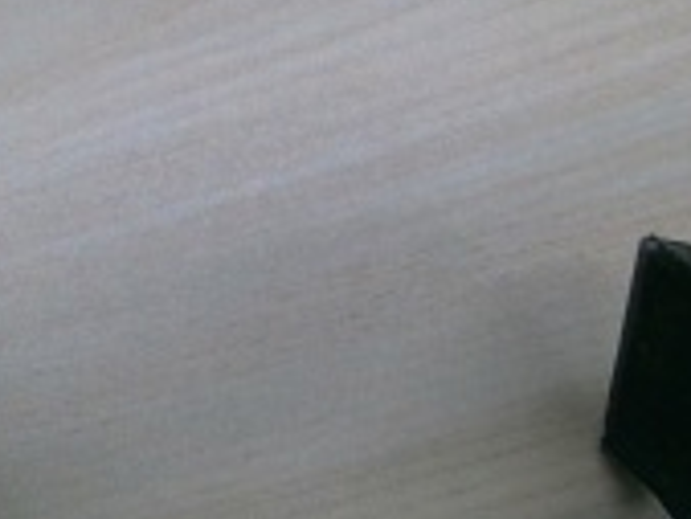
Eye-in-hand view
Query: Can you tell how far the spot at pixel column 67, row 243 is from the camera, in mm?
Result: around 107 millimeters
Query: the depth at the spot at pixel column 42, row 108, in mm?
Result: around 114 millimeters
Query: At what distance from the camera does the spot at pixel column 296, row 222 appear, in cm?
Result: around 11.5 centimeters
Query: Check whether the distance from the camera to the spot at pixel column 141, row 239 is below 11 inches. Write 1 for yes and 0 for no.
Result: 1
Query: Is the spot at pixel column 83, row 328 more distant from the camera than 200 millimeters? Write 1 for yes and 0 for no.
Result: 0
